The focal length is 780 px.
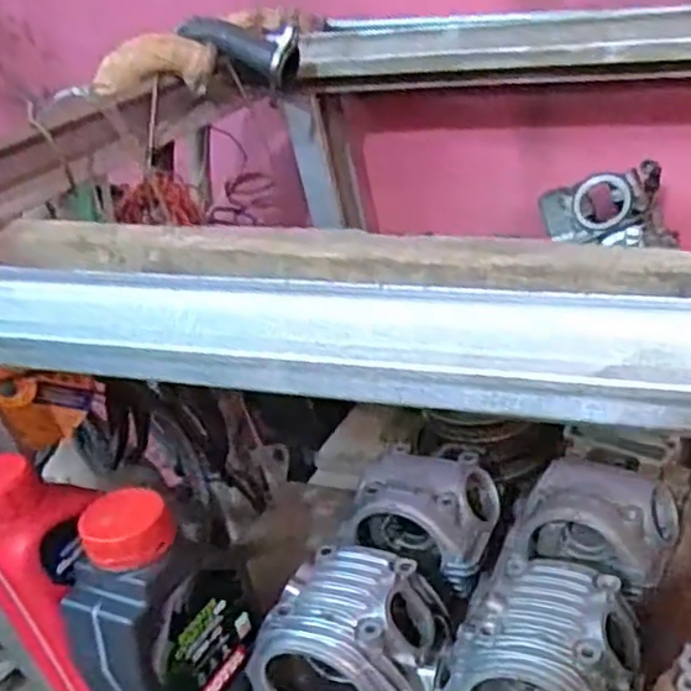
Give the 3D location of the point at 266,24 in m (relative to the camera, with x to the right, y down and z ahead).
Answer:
(-0.063, -0.293, 0.809)

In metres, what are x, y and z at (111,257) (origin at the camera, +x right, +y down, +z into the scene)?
(-0.094, -0.033, 0.360)

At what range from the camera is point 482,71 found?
2.513 feet

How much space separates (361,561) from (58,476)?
0.411 metres

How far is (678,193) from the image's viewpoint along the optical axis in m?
0.808

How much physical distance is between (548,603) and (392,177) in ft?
2.041

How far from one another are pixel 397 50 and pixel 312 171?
0.181 m

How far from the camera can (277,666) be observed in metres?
0.550

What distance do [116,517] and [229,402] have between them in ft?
1.442

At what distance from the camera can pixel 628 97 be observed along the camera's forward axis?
30.63 inches

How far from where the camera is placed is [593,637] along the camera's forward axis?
45.0 cm

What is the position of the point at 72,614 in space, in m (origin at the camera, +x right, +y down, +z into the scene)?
(-0.168, 0.175, 0.512)

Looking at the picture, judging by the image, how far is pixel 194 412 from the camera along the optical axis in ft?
2.228

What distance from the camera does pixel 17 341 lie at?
1.161 feet

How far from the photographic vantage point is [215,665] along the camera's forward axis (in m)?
0.563

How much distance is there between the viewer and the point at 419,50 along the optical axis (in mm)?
755
